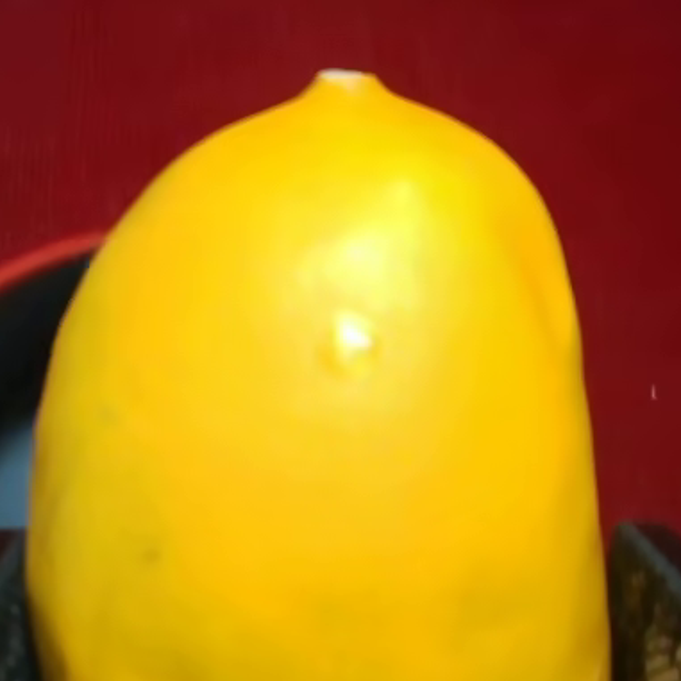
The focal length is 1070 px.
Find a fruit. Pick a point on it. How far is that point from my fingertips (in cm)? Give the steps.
Where the fingertips would meet: at (326, 608), depth ≈ 12.0 cm
Fruit: at (315, 535), depth ≈ 8.5 cm
Forward = object depth - fingertip depth = 8.5 - 12.0 = -3.5 cm
Right of the fingertips ≈ -0.2 cm
Down from the fingertips ≈ -1.5 cm
Distance = sqrt(forward^2 + right^2 + down^2) = sqrt((-3.5)^2 + (-0.2)^2 + (-1.5)^2) = 3.8 cm
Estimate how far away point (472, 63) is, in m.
0.353
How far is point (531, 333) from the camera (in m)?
0.094
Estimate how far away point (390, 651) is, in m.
0.086
